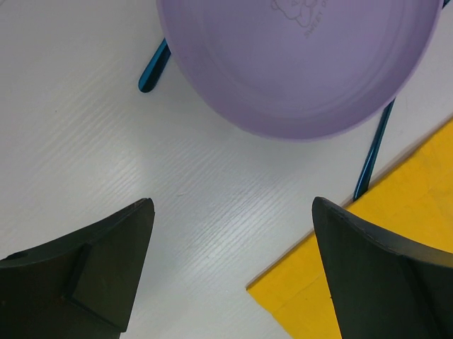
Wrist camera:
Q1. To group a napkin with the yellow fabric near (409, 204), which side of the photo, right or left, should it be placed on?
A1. Right.

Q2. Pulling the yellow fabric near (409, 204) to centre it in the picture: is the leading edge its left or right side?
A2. Left.

